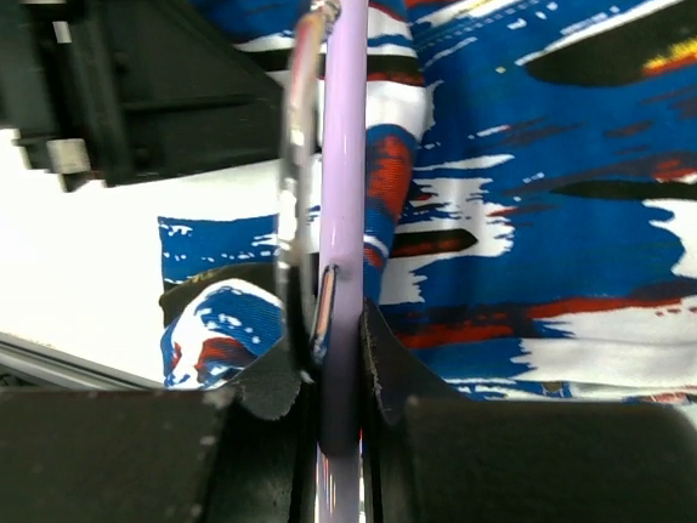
(1) The spot at pixel (615, 146) vs the spot at pixel (236, 420): how much deeper into the scene is the first? (Unit: centimetres)
Solution: 13.5 cm
(2) Give the depth of the trousers at (567, 147) relative to the camera. (Unit: centimetres)
Solution: 18.6 cm
(3) How far does the camera sit from the spot at pixel (496, 319)? (Unit: centimetres)
Solution: 19.7 cm
(4) Find the distance between the spot at pixel (475, 12) and the camera. (Unit: centimetres)
Solution: 19.3 cm
